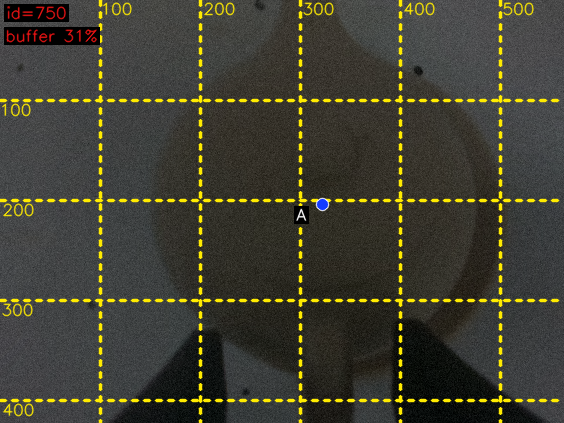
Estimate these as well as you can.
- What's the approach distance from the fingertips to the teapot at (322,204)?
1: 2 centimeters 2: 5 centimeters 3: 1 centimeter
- 2
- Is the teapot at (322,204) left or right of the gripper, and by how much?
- 1 centimeter right.
